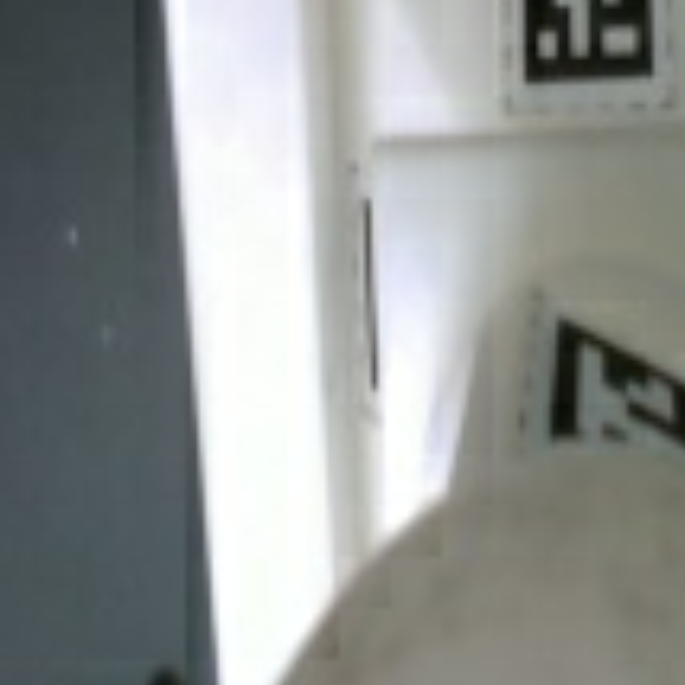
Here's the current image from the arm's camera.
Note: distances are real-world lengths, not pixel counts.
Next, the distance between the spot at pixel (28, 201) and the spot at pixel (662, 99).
11.8 cm
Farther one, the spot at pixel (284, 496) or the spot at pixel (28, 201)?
The spot at pixel (28, 201)
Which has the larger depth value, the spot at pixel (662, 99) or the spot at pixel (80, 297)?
The spot at pixel (80, 297)
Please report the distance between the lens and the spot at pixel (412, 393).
12.7 cm
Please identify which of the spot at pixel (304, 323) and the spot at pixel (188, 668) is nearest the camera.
The spot at pixel (304, 323)
